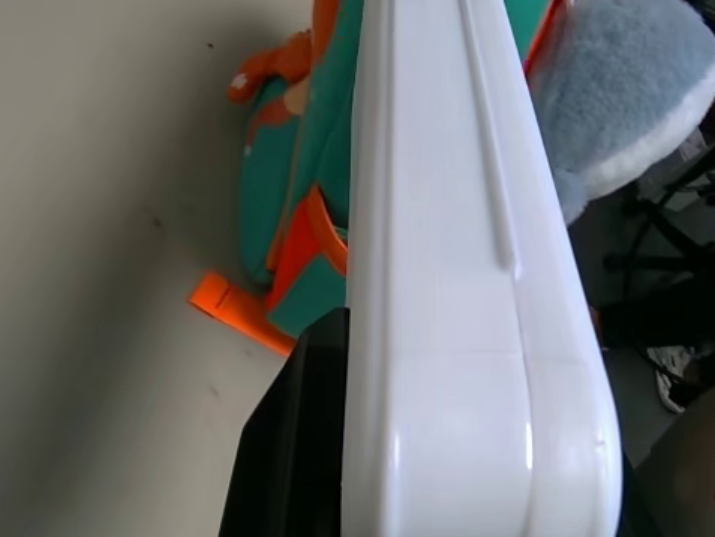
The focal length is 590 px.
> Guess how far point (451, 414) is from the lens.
approx. 71 mm
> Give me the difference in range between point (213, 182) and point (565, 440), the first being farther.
approx. 305 mm
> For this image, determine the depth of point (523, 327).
approx. 79 mm
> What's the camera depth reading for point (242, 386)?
approx. 326 mm
